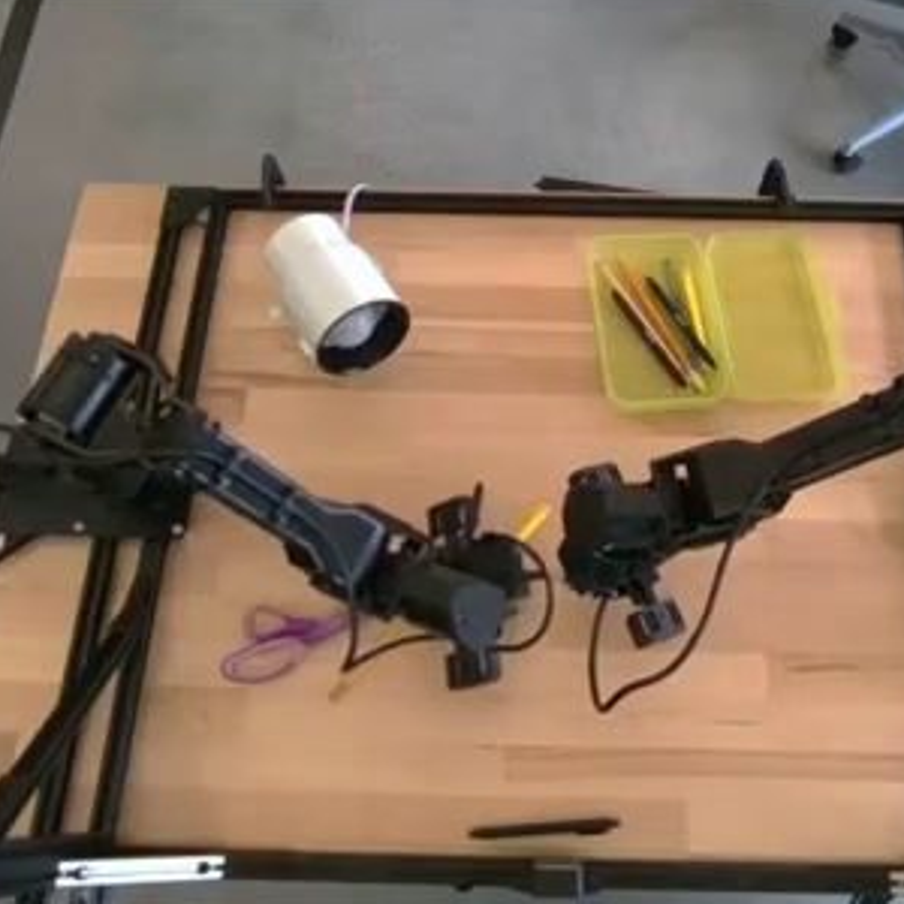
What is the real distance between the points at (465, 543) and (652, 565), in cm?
19.2
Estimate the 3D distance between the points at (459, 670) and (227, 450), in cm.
34.1
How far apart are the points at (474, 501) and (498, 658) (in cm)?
15.3
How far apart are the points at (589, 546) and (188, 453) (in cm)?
33.3
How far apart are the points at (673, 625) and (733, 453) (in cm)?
21.2
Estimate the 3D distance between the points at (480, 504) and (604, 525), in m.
0.198
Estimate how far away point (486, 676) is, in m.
0.893
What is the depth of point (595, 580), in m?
0.874
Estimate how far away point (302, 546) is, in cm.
77.6
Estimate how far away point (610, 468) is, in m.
0.971
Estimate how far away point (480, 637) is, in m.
0.810
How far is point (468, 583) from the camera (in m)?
0.806
